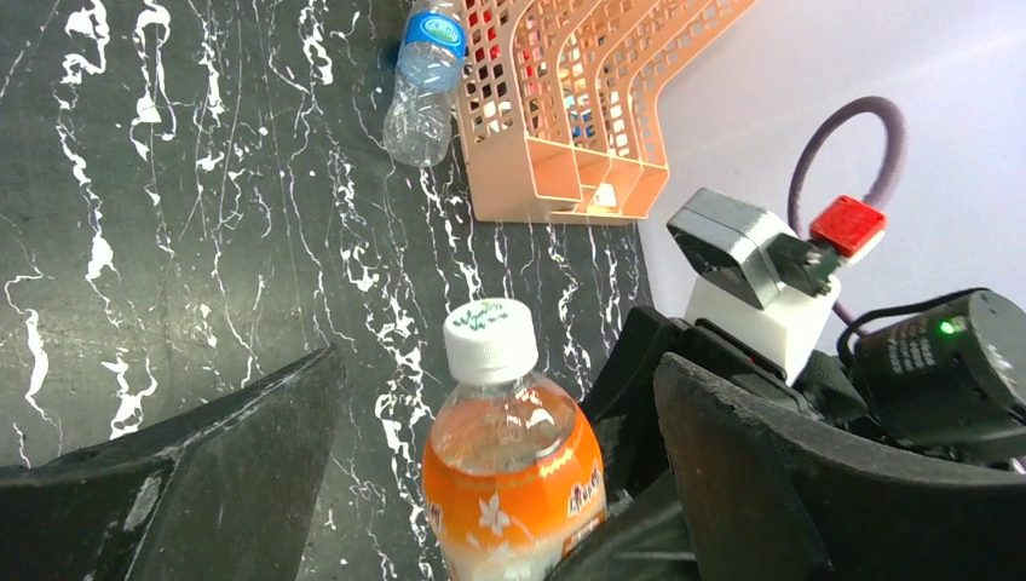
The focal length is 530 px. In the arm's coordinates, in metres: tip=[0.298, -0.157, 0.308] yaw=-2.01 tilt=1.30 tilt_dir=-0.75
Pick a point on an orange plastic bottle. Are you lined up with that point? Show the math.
Orange plastic bottle: pixel (514, 489)
Where the gripper would land if lowered vertically: (170, 408)
Gap right in the picture ≈ 0.028 m
Gap up in the picture ≈ -0.036 m
Picture right, in the arm's axes = (cos(yaw), sin(yaw)) = (cos(-2.01), sin(-2.01)) = (-0.425, -0.905)
Picture up, in the arm's axes = (-sin(yaw), cos(yaw)) = (0.905, -0.425)
Move = gap right × picture right + gap up × picture up = 0.028 × (-0.425, -0.905) + (-0.036) × (0.905, -0.425) = (-0.044, -0.010) m
Target = tip + move = (0.298, -0.157) + (-0.044, -0.010) = (0.254, -0.167) m
Distance to move = √((-0.044)² + (-0.010)²) = 0.045 m
Lined up (within 0.02 m)? 0.045 ≥ 0.02, so no
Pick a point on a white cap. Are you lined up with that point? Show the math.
White cap: pixel (489, 327)
Where the gripper would land if lowered vertically: (170, 408)
Gap right in the picture ≈ 0.010 m
Gap up in the picture ≈ 0.014 m
Picture right, in the arm's axes = (cos(yaw), sin(yaw)) = (cos(-2.01), sin(-2.01)) = (-0.425, -0.905)
Picture up, in the arm's axes = (-sin(yaw), cos(yaw)) = (0.905, -0.425)
Move = gap right × picture right + gap up × picture up = 0.010 × (-0.425, -0.905) + 0.014 × (0.905, -0.425) = (0.008, -0.015) m
Target = tip + move = (0.298, -0.157) + (0.008, -0.015) = (0.306, -0.172) m
Distance to move = √(0.008² + (-0.015)²) = 0.017 m
Lined up (within 0.02 m)? 0.017 < 0.02, so yes
